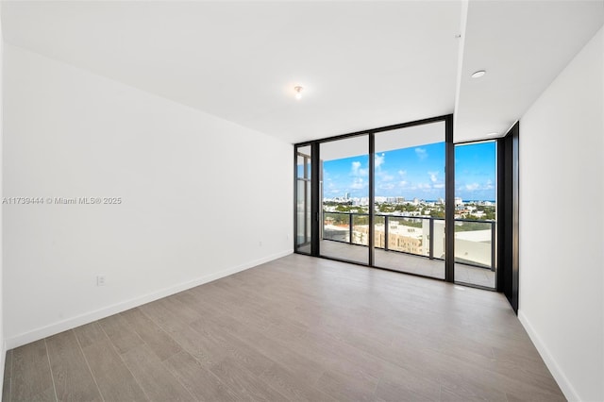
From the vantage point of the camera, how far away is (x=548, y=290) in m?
1.81

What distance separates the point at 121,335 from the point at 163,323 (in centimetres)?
35

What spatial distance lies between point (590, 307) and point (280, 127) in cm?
411

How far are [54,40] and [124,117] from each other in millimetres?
823

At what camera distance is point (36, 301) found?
2078 millimetres

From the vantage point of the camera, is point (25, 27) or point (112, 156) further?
point (112, 156)

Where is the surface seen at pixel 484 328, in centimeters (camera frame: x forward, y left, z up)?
(226, -185, -129)

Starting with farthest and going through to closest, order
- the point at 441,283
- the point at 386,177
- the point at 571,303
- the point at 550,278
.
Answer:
the point at 386,177, the point at 441,283, the point at 550,278, the point at 571,303

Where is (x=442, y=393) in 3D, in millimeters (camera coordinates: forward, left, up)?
(1499, -942, -1297)

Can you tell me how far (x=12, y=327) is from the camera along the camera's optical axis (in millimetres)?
1957

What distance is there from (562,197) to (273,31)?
2.51 metres

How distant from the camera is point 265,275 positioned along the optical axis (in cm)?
387

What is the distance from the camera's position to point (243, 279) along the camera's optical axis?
364 cm

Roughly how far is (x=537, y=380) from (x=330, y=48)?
304 centimetres

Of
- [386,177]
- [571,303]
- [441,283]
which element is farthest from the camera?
[386,177]

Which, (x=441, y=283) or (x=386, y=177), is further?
(x=386, y=177)

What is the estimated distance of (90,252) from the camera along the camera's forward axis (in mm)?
2389

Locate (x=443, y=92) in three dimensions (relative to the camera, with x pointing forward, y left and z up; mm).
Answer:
(2736, -1730, 1325)

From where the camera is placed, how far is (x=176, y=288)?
311 cm

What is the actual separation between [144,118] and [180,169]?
2.43 feet

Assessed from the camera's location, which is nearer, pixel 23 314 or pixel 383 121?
pixel 23 314

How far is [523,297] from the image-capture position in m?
2.36

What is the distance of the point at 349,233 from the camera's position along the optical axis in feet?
20.2
